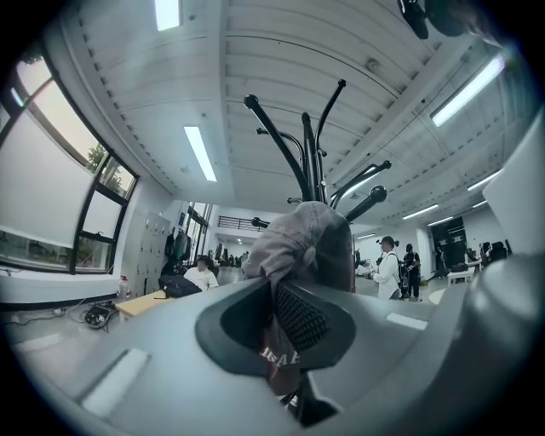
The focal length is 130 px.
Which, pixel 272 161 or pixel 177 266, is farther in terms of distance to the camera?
pixel 177 266

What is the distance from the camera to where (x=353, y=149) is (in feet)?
5.272

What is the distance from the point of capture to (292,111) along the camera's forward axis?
1244 millimetres

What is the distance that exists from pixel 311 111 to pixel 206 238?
489.4cm

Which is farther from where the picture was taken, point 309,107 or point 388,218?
point 388,218

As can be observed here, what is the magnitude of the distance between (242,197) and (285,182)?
141.8cm

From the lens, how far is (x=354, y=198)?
238.4 centimetres

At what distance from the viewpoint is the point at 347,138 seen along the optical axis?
58.51 inches

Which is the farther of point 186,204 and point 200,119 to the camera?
point 186,204

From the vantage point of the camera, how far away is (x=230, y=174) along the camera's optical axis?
2.369 m

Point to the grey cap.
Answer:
(302, 243)

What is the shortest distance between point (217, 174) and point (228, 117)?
1375 millimetres

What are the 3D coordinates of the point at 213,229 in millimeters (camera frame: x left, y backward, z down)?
(2282, -4710, 506)

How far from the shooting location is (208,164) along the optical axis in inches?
68.37

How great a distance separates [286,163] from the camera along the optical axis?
2.158 m

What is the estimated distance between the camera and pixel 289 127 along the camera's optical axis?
1.467 metres

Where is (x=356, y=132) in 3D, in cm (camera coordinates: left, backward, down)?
(-113.3, -136.1, -113.5)

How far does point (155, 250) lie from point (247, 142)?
9.479 ft
